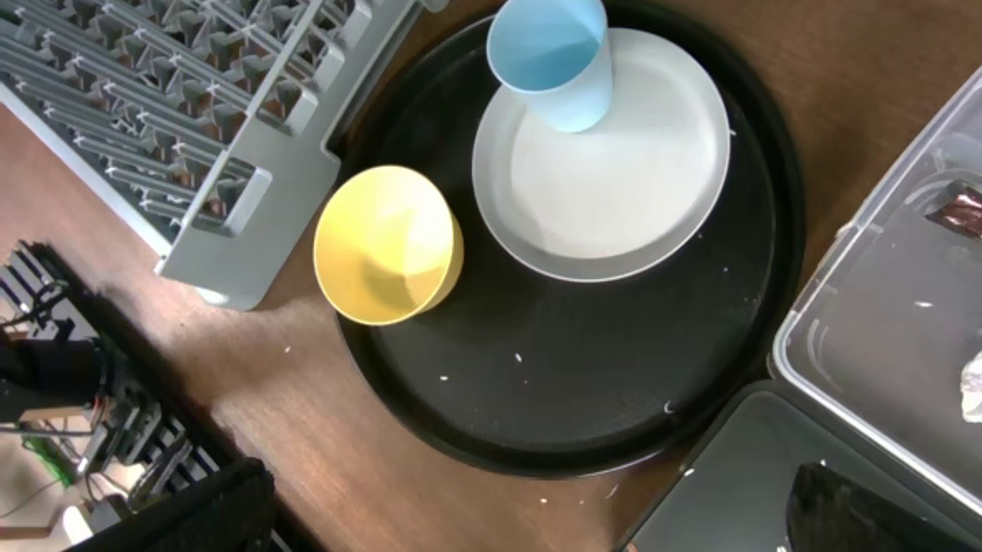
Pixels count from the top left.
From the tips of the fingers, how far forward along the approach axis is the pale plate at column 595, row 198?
324 millimeters

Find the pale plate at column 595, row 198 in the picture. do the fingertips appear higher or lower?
Lower

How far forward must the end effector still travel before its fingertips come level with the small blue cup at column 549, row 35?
331 millimeters

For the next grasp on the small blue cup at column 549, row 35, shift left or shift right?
Right

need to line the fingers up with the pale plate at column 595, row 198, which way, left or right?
Right

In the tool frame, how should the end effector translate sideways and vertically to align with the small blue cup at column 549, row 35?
Right: 13 millimeters, then up: 77 millimeters

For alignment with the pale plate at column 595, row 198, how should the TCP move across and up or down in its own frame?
Right: 49 millimeters, then down: 33 millimeters

